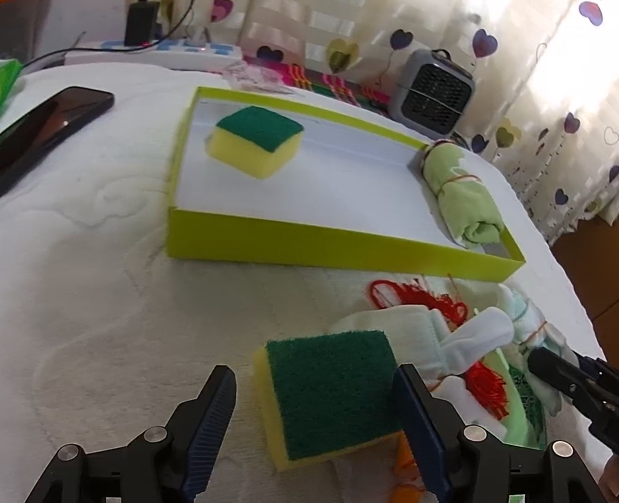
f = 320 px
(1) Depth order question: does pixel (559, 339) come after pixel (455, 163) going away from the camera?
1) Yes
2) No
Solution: 2
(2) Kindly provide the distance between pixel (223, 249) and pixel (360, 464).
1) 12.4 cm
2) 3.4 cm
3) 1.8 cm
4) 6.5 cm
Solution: 1
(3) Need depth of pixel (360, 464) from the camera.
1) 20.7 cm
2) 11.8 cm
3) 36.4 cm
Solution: 2
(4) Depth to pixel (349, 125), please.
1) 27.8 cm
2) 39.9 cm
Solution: 1
